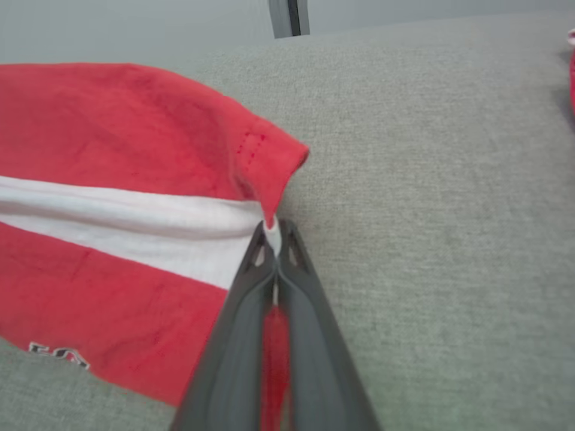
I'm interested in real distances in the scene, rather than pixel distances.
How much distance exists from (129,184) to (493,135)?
0.180 meters

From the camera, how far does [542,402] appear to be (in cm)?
8.0

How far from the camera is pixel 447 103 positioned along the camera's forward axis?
168 mm

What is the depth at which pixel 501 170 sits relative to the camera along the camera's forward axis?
130mm

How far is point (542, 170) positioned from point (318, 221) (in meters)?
0.100

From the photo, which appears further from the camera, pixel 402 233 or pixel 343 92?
pixel 343 92

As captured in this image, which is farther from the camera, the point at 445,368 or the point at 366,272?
the point at 366,272

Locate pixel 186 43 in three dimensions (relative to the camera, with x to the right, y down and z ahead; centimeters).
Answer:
(-20.8, -35.5, 59.4)

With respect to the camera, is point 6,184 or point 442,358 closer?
point 442,358

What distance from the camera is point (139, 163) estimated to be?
14.0cm

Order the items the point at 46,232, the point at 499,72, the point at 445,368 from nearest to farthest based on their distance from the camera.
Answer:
the point at 445,368 → the point at 46,232 → the point at 499,72

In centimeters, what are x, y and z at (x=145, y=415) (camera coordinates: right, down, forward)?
(-4.5, 6.4, 9.2)

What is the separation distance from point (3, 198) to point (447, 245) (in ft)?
0.683

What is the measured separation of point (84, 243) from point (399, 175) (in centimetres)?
14.9

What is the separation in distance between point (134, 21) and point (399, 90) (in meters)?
0.630

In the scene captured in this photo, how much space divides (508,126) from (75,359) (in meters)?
0.219

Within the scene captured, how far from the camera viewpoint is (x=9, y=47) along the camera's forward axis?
2.101 feet

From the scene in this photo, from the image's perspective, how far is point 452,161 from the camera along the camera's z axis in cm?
13.8

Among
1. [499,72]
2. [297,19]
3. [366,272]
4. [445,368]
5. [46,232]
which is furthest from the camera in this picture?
[297,19]

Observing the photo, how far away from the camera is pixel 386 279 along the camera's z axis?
4.23 inches

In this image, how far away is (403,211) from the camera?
12.4cm

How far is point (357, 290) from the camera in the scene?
10.7 centimetres

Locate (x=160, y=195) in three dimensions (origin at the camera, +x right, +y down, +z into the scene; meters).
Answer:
(-0.059, -0.009, 0.135)
